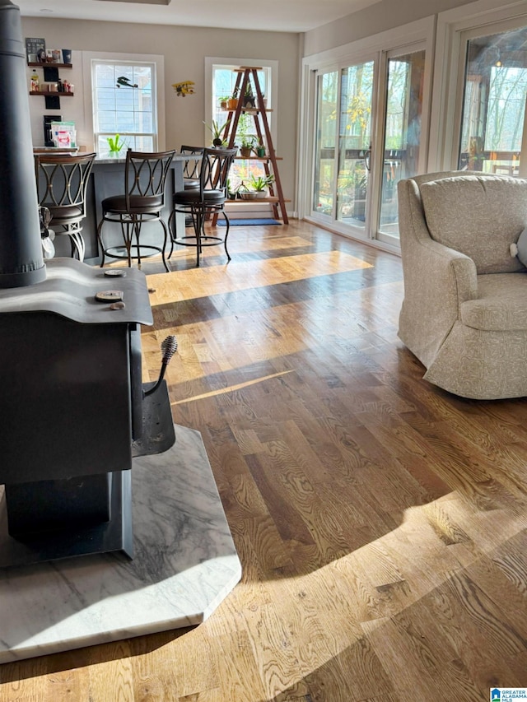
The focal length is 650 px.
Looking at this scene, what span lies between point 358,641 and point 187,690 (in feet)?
1.36

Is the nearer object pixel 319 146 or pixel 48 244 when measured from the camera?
pixel 48 244

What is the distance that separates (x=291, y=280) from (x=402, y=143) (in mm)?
2133

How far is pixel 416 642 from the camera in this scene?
5.01 feet

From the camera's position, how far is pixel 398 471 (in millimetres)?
2334

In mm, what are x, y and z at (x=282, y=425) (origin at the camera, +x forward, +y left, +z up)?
(2697, -80, -311)

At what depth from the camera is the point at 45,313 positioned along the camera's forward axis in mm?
1475

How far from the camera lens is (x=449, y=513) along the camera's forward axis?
6.77 ft

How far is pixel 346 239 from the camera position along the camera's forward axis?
7.39m

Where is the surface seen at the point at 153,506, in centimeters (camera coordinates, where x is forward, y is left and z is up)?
(201, 34, -48)

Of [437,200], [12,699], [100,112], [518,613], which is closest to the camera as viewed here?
[12,699]

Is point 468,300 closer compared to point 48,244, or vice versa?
point 48,244

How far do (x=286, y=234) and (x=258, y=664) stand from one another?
21.9 feet

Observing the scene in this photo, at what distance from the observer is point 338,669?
1.45m

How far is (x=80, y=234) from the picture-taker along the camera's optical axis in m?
5.34

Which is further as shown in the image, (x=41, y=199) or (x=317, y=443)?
(x=41, y=199)

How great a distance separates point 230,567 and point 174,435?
0.39 meters

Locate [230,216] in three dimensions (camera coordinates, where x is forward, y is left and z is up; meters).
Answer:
(9.02, 0.45, 1.86)

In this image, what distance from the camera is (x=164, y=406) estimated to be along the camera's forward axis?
2051 millimetres

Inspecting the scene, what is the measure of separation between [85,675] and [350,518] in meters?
0.92

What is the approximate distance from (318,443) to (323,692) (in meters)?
1.22

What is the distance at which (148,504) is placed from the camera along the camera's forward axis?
202 centimetres

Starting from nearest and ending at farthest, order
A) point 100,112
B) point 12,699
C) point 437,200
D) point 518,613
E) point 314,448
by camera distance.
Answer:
point 12,699
point 518,613
point 314,448
point 437,200
point 100,112
